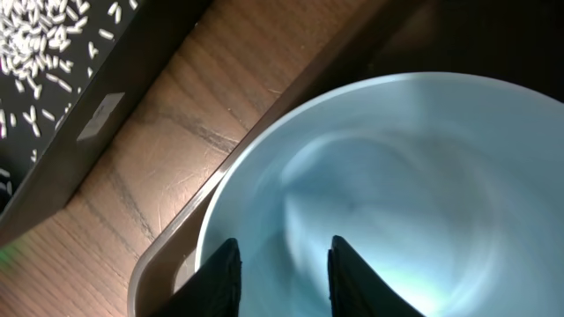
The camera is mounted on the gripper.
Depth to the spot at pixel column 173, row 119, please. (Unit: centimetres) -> roughly 12.9 centimetres
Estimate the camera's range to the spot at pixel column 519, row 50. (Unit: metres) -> roughly 0.104 metres
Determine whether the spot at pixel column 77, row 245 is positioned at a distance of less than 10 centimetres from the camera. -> no
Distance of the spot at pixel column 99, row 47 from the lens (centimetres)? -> roughly 12.7 centimetres
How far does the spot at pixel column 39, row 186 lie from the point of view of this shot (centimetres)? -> roughly 10.7 centimetres
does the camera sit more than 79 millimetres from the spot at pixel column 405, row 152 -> yes
